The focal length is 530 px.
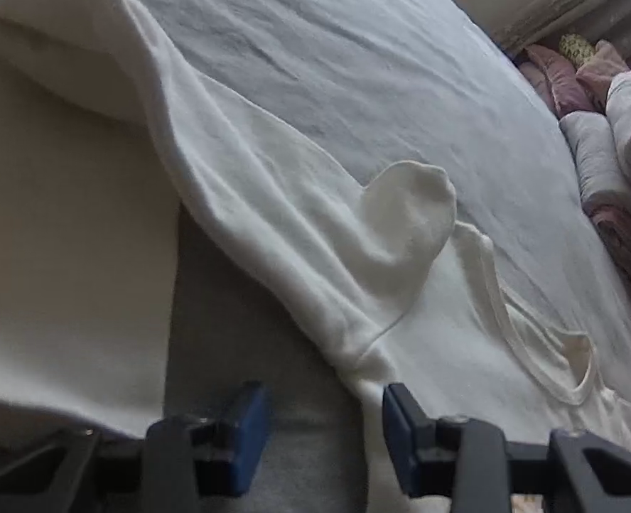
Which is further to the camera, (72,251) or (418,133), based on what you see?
(418,133)

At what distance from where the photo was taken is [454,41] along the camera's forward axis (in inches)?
31.83

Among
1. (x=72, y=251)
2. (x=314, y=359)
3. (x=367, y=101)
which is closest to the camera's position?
(x=72, y=251)

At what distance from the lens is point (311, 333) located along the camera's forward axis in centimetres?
18.0

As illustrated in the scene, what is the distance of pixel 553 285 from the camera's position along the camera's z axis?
0.45m

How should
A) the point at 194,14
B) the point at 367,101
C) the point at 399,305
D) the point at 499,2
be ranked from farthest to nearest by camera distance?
the point at 499,2, the point at 367,101, the point at 194,14, the point at 399,305

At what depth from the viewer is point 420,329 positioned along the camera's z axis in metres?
0.24

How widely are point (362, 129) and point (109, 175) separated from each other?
0.20 meters

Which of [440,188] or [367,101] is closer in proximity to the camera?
[440,188]

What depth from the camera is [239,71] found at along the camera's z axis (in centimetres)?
25.8

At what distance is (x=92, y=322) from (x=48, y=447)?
0.05 m

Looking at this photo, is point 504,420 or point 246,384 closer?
point 246,384

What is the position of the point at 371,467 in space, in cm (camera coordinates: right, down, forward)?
(1.8, 7.0, 16.7)

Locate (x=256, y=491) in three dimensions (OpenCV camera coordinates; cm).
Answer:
(-1.7, 6.6, 13.9)

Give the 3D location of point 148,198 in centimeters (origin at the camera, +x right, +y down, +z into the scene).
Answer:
(-5.4, -1.9, 16.5)

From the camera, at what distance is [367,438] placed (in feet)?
0.58

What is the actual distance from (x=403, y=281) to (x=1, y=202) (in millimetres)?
167

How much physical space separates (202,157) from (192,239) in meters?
0.03

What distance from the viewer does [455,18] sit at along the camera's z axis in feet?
3.33

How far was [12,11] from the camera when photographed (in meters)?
0.12

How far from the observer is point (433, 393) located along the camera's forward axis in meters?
0.22

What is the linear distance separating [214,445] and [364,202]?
0.556 ft

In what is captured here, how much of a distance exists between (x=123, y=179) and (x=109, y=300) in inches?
1.72
